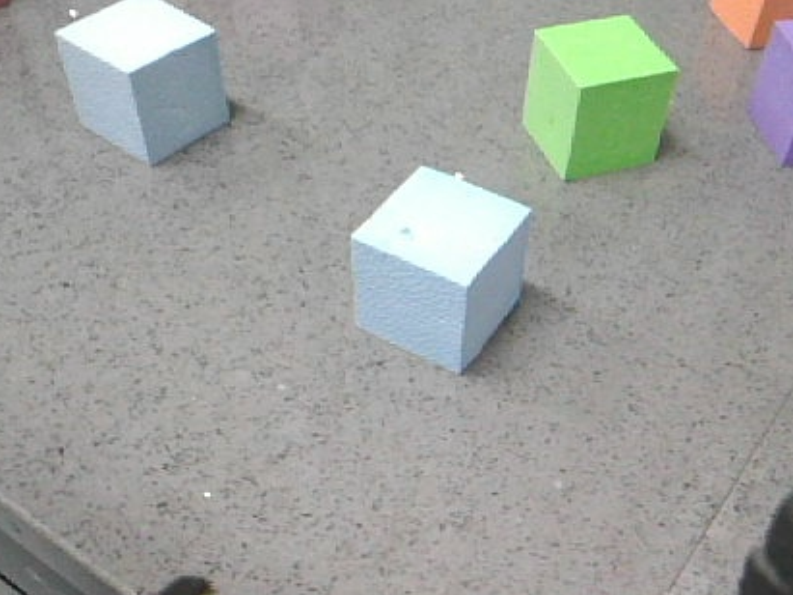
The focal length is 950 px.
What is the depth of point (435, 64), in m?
0.617
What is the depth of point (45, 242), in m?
0.488
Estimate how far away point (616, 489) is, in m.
0.410
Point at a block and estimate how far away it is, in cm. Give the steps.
Pixel: (438, 255)
Endpoints: (401, 346), (471, 183)
Size in pixels = sqrt((471 - 401)^2 + (346 - 183)^2) = 177 px
Physical size ≈ 8.3 cm
Distance = focal length * physical size / size in pixels = 950 * 8.3 / 177 = 44.5 cm
